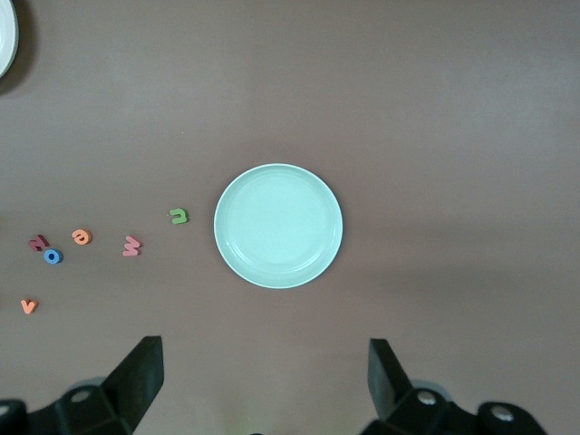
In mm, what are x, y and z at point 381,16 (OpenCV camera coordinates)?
(128, -289, 497)

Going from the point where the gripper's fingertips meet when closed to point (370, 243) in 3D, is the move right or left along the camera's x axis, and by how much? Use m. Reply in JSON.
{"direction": "right", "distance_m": 0.137}

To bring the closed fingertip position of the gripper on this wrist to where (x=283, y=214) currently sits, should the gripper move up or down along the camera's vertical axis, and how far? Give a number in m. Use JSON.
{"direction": "up", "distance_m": 0.067}

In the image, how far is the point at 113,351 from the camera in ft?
2.043

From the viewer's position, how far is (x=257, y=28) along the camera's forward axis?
50.4 cm

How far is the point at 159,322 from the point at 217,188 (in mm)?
259

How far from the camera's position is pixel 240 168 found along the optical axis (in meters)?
0.548

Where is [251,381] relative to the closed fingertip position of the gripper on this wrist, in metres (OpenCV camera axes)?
(-0.063, 0.232, 0.464)

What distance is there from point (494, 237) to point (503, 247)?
0.077 feet

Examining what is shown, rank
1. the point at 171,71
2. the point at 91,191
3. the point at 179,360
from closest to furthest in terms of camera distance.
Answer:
the point at 171,71 < the point at 91,191 < the point at 179,360

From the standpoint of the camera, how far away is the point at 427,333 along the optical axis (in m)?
0.599

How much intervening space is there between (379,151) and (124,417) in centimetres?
49.2

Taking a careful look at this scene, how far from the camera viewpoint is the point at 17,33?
49.5 cm

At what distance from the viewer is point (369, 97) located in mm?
521

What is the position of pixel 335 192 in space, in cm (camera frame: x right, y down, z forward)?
(6.8, -4.1, 55.2)

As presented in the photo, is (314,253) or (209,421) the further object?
(209,421)

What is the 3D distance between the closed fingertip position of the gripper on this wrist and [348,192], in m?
0.413

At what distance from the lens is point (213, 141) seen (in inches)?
21.26

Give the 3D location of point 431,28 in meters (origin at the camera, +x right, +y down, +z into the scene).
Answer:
(0.200, -0.273, 0.498)

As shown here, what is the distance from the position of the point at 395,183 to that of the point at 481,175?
13.4 centimetres

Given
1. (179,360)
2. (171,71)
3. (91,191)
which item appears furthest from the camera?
(179,360)

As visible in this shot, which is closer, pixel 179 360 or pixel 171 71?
pixel 171 71

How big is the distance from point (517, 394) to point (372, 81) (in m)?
0.599

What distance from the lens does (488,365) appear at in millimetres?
609

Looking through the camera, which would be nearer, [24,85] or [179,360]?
[24,85]

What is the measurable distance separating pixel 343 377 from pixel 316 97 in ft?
1.566

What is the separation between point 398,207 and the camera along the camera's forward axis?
1.819ft
